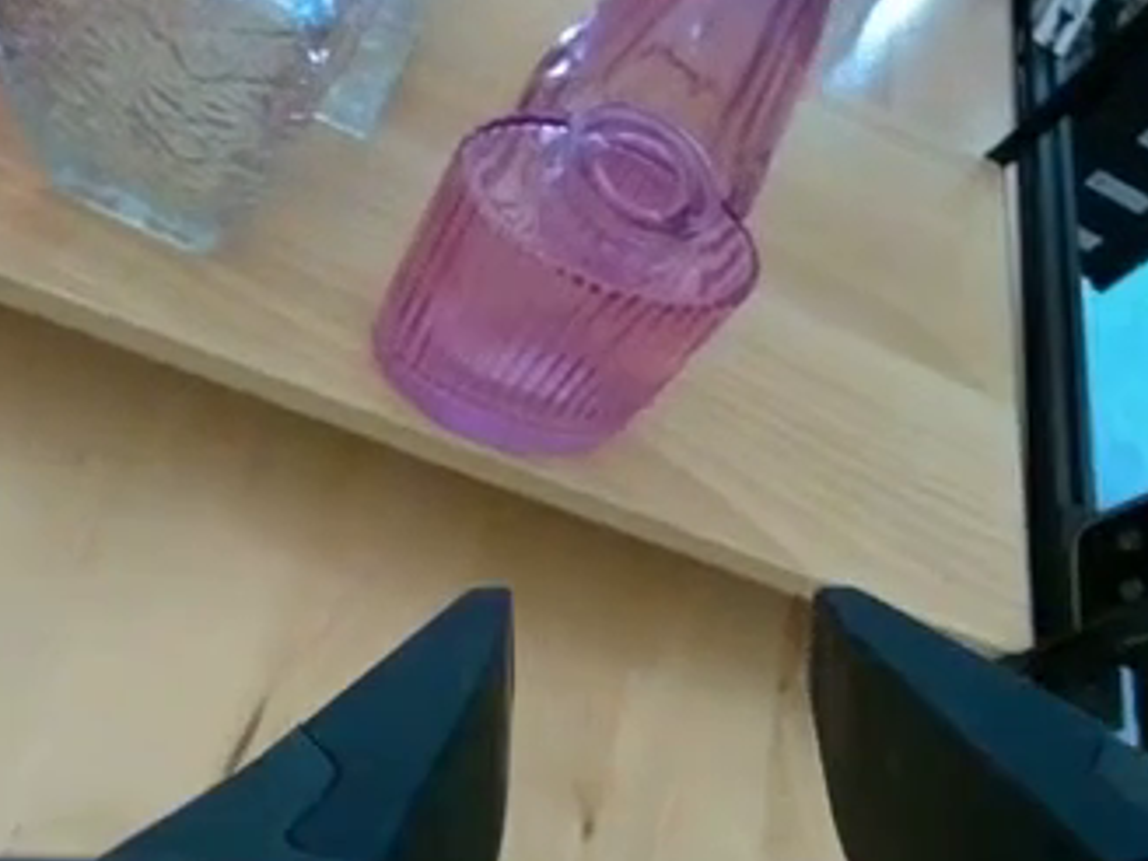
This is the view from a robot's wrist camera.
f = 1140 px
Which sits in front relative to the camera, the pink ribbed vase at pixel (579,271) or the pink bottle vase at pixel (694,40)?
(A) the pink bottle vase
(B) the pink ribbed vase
(B)
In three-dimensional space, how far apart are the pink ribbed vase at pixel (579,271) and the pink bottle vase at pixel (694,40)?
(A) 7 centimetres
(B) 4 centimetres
(A)
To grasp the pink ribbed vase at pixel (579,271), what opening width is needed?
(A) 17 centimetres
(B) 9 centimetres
(B)
